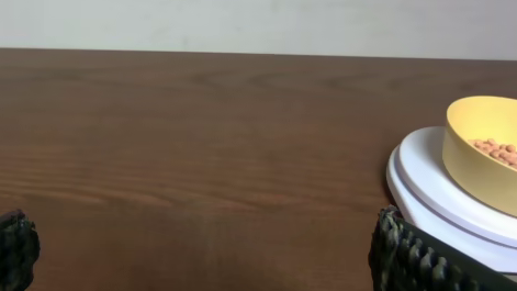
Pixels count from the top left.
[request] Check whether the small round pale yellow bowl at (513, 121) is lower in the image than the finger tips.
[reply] No.
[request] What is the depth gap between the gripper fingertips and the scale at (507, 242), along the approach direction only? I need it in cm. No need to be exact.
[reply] Around 12 cm forward.
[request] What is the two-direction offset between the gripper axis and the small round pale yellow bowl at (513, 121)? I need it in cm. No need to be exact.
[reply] You'd move 27 cm right and 8 cm down.
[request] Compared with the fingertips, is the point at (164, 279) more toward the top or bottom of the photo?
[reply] The point at (164, 279) is closer to the bottom edge than the fingertips.
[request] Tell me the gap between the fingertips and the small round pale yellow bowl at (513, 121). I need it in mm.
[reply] roughly 353 mm
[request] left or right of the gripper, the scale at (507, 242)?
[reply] It's right for the scale at (507, 242).
